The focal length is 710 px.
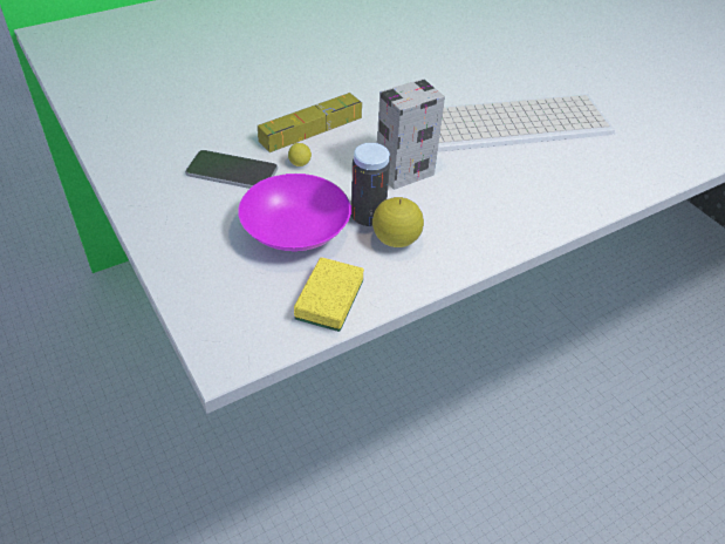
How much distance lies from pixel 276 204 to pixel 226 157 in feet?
0.539

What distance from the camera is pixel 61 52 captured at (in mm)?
1549

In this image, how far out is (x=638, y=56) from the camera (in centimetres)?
162.7

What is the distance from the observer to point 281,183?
3.992 feet

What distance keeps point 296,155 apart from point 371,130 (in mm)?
191

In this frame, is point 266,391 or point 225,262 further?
point 266,391

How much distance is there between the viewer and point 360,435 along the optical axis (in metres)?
1.821

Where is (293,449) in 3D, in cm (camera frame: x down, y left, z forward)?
(44.4, 17.3, 178.7)

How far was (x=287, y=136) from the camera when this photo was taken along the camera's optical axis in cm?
132.8

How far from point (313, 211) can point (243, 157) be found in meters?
0.194

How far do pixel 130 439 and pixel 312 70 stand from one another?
1007 mm

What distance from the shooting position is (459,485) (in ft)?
5.690

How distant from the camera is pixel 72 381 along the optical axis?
6.245 feet

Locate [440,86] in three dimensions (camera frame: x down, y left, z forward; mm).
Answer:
(-394, -166, 1510)

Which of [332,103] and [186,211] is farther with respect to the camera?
[332,103]

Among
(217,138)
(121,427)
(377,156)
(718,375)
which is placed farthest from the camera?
(718,375)

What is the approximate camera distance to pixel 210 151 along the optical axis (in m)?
1.311

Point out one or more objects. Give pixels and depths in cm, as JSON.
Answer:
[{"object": "phone", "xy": [230, 169], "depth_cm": 127.7}, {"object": "jar", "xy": [369, 181], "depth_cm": 112.1}, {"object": "bowl", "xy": [294, 211], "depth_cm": 121.1}, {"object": "keyboard", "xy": [521, 122], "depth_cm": 140.2}]
